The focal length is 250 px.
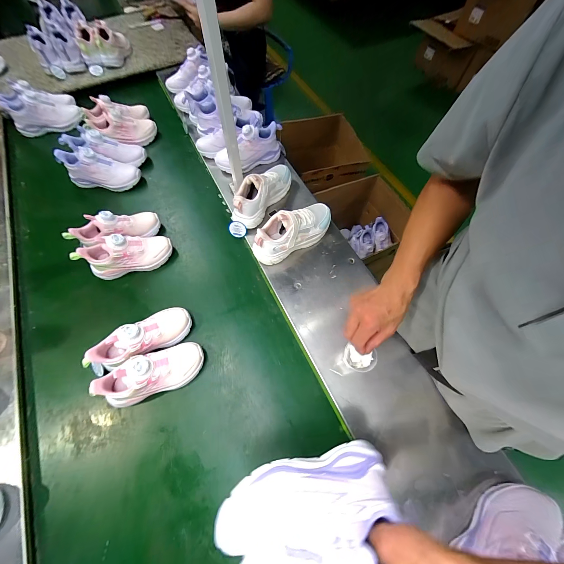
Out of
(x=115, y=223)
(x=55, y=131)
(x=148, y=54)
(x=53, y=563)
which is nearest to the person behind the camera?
(x=53, y=563)

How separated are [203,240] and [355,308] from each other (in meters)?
0.475

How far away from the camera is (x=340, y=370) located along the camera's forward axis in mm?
580

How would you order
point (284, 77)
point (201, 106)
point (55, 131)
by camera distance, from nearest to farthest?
point (201, 106), point (55, 131), point (284, 77)

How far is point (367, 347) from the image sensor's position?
43.0 centimetres

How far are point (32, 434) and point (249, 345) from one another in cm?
44.6

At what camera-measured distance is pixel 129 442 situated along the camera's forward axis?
0.487 meters

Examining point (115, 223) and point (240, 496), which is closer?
point (240, 496)

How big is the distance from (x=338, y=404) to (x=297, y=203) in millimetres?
538

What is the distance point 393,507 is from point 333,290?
39.7cm

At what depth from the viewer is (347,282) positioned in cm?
61.0

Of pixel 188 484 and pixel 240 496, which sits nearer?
pixel 240 496

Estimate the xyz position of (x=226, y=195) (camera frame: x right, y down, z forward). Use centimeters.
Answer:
(-16.4, -25.6, 74.2)

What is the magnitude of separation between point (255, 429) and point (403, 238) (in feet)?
1.510

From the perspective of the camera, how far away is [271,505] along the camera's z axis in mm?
290

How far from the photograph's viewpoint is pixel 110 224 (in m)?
0.611

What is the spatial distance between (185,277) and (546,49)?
671mm

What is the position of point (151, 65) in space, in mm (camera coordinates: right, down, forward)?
(-570, -948, 1091)

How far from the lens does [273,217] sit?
1.912 ft

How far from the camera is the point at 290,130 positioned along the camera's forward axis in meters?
1.319

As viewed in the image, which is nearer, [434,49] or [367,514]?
[367,514]

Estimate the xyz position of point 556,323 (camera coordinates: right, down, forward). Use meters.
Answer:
(0.208, 0.031, 0.188)

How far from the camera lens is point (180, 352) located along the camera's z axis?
521 mm
